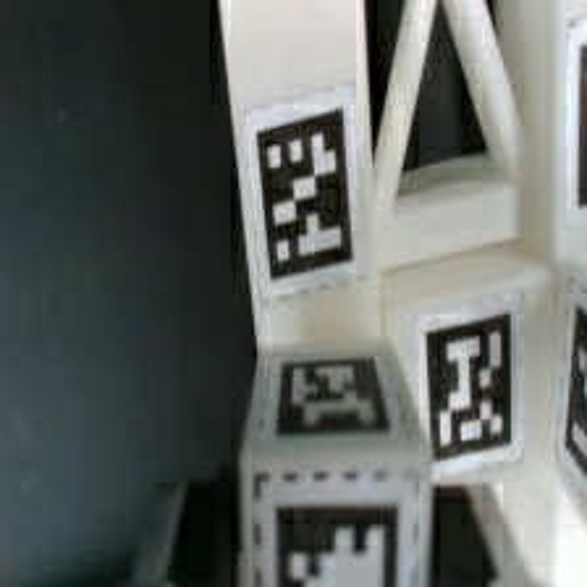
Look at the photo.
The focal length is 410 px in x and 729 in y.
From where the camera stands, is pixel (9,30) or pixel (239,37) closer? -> Pixel (239,37).
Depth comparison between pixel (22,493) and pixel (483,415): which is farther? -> Pixel (22,493).
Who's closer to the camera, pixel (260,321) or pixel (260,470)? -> Pixel (260,470).
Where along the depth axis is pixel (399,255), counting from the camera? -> Approx. 10.7 cm.
